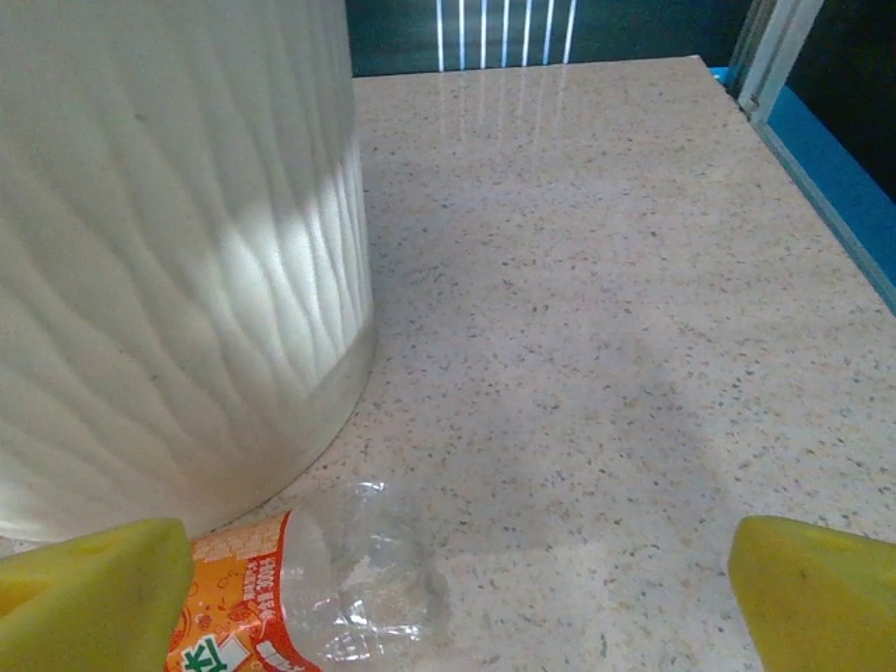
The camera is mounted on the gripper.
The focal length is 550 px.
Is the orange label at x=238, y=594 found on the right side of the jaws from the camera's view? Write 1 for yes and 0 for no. 0
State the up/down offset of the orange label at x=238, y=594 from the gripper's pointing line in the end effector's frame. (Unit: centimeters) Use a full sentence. In the tool frame, the up-or-down offset from the tool line to the orange label at x=238, y=594 is 7.5 cm down.
